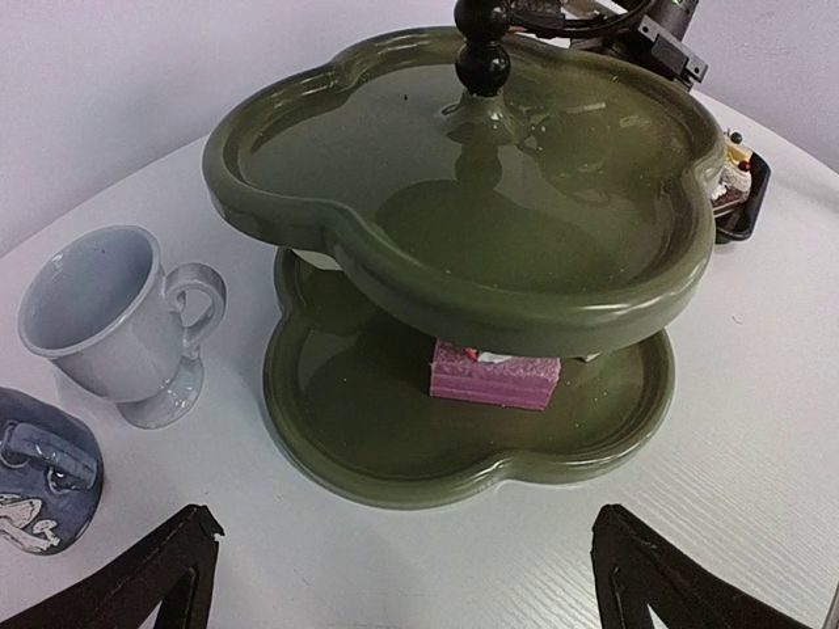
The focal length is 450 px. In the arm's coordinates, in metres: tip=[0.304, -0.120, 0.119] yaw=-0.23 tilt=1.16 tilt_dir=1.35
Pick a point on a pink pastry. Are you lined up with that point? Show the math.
Pink pastry: pixel (496, 374)
Spot straight below the gripper: (410, 584)
Offset right in the picture ≈ 0.044 m
Offset up in the picture ≈ 0.098 m
Picture right, in the arm's axes = (cos(yaw), sin(yaw)) = (cos(-0.23), sin(-0.23)) = (0.974, -0.228)
Picture up, in the arm's axes = (-sin(yaw), cos(yaw)) = (0.228, 0.974)
Move = offset right × picture right + offset up × picture up = 0.044 × (0.974, -0.228) + 0.098 × (0.228, 0.974) = (0.065, 0.085) m
New position = tip + move = (0.304, -0.120) + (0.065, 0.085) = (0.369, -0.035) m
Length of the move = √(0.065² + 0.085²) = 0.107 m
Lined up (within 0.02 m)? 0.107 ≥ 0.02, so no
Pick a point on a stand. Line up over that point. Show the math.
Stand: pixel (459, 197)
Spot straight below the gripper: (410, 584)
Offset right in the picture ≈ 0.019 m
Offset up in the picture ≈ 0.114 m
Picture right, in the arm's axes = (cos(yaw), sin(yaw)) = (cos(-0.23), sin(-0.23)) = (0.974, -0.228)
Picture up, in the arm's axes = (-sin(yaw), cos(yaw)) = (0.228, 0.974)
Move = offset right × picture right + offset up × picture up = 0.019 × (0.974, -0.228) + 0.114 × (0.228, 0.974) = (0.044, 0.107) m
New position = tip + move = (0.304, -0.120) + (0.044, 0.107) = (0.348, -0.013) m
Length of the move = √(0.044² + 0.107²) = 0.116 m
Lined up before moving (within 0.02 m)? 0.116 ≥ 0.02, so no
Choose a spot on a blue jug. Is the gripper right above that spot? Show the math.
Blue jug: pixel (39, 472)
Spot straight below the gripper: (410, 584)
Offset right in the picture ≈ -0.186 m
Offset up in the picture ≈ 0.021 m
Picture right, in the arm's axes = (cos(yaw), sin(yaw)) = (cos(-0.23), sin(-0.23)) = (0.974, -0.228)
Picture up, in the arm's axes = (-sin(yaw), cos(yaw)) = (0.228, 0.974)
Move = offset right × picture right + offset up × picture up = -0.186 × (0.974, -0.228) + 0.021 × (0.228, 0.974) = (-0.176, 0.063) m
New position = tip + move = (0.304, -0.120) + (-0.176, 0.063) = (0.128, -0.057) m
Length of the move = √((-0.176)² + 0.063²) = 0.187 m
Lined up (within 0.02 m)? 0.187 ≥ 0.02, so no
